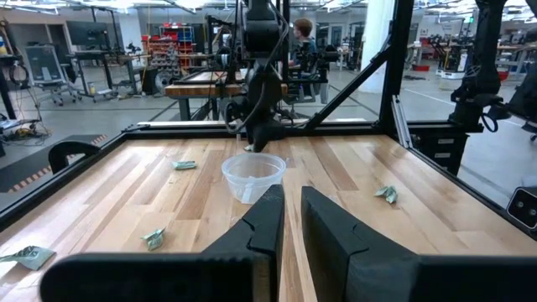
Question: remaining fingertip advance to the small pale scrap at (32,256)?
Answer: 166 millimeters

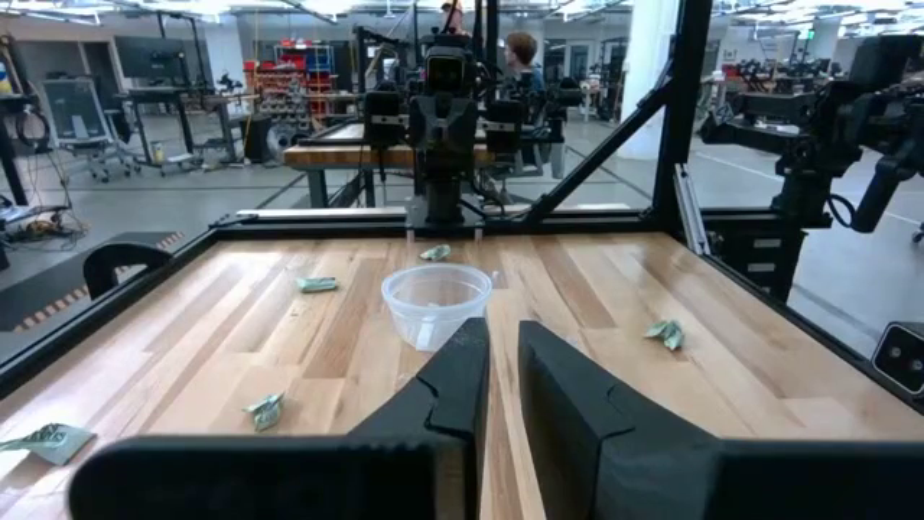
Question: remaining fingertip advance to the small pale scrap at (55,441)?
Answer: 166 millimeters

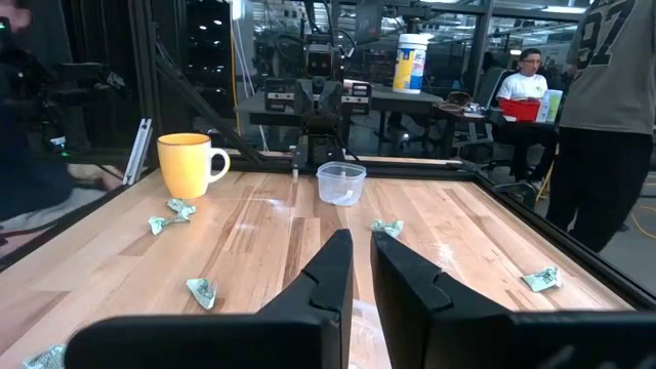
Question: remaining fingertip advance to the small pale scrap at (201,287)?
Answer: 208 millimeters

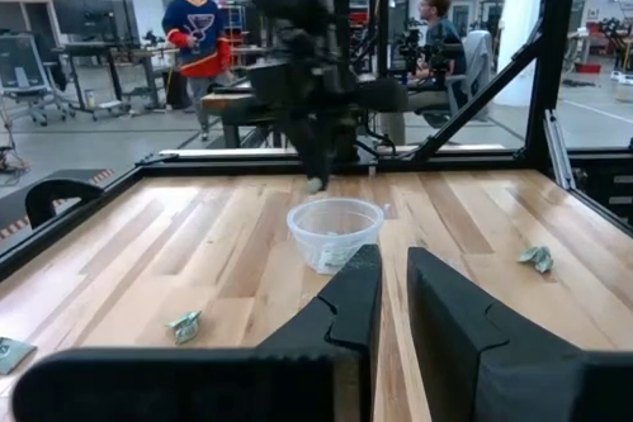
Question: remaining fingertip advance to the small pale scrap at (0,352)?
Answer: 166 millimeters

